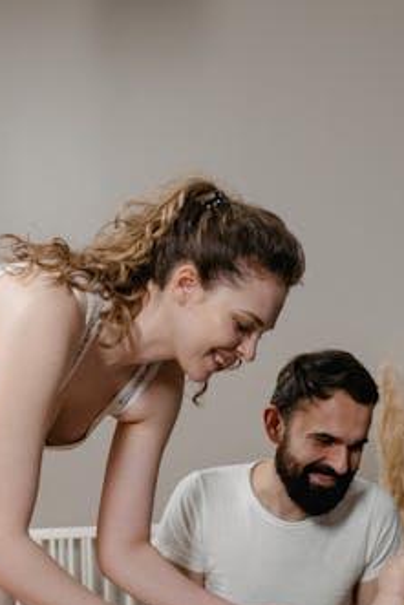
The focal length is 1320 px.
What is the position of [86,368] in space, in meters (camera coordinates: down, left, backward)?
(0.09, 0.15, -1.76)

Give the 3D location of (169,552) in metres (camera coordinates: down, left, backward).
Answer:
(0.47, 0.06, -2.44)

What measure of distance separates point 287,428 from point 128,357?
27.5 inches

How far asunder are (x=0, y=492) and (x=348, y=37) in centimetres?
286

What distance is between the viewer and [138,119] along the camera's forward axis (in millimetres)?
4391

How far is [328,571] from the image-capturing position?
2.36 meters

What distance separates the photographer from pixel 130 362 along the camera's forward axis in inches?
69.6

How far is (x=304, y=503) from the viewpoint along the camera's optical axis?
92.3 inches

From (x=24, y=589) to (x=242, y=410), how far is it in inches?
102

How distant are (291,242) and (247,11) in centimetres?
267

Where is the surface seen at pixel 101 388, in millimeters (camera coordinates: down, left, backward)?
(119, 139, -1826)

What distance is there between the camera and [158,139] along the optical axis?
435 cm

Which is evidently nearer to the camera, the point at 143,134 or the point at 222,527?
the point at 222,527

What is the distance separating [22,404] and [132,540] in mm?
477

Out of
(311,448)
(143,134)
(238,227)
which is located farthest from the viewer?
(143,134)

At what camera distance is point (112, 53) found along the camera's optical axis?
445 cm

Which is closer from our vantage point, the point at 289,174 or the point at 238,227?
the point at 238,227

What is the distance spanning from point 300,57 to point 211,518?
2.11 m

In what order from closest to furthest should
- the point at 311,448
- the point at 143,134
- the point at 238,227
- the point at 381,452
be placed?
1. the point at 238,227
2. the point at 311,448
3. the point at 381,452
4. the point at 143,134

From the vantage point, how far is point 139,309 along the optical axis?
171 cm

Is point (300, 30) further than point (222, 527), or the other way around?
point (300, 30)

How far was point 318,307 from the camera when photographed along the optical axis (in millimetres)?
4027

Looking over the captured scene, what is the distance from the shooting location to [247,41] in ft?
13.9
